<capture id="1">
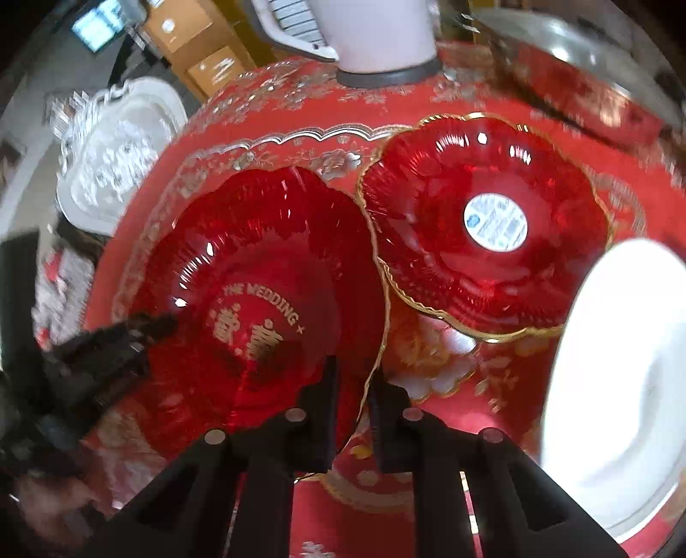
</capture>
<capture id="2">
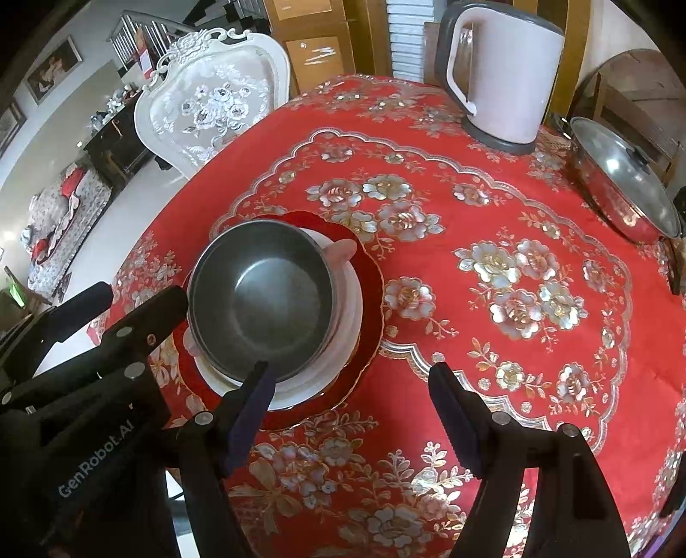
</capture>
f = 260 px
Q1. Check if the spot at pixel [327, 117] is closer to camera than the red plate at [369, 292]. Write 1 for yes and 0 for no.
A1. 0

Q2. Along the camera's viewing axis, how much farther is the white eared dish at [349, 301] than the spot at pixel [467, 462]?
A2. Approx. 116 millimeters

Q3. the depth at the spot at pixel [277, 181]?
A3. Approx. 346 millimeters

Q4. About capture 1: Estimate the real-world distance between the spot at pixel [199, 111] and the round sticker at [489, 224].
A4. Approx. 596 millimeters

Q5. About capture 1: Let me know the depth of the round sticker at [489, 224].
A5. Approx. 146 millimeters

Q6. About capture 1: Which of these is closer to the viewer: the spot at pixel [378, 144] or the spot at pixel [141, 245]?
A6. The spot at pixel [378, 144]

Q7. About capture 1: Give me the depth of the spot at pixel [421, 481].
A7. Approx. 52 millimeters

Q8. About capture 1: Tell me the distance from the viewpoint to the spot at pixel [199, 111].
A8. Approx. 397 millimeters

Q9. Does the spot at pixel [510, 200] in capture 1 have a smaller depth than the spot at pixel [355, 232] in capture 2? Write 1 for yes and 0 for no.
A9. 1

